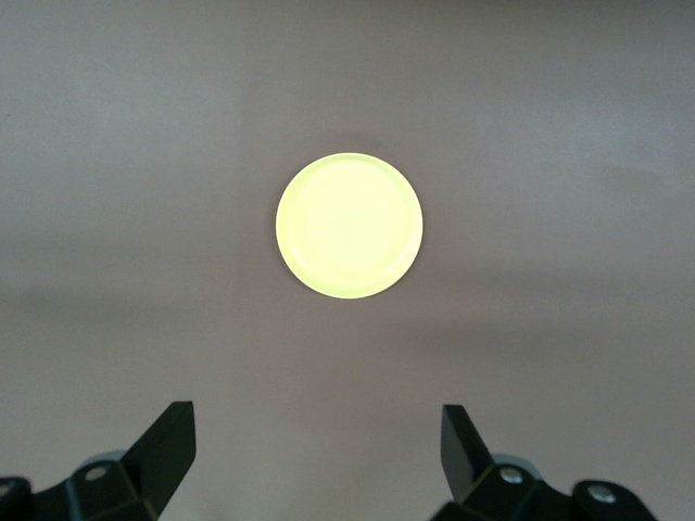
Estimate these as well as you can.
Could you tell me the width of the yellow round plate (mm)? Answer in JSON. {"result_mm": 186}
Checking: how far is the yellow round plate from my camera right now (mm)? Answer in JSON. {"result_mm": 544}
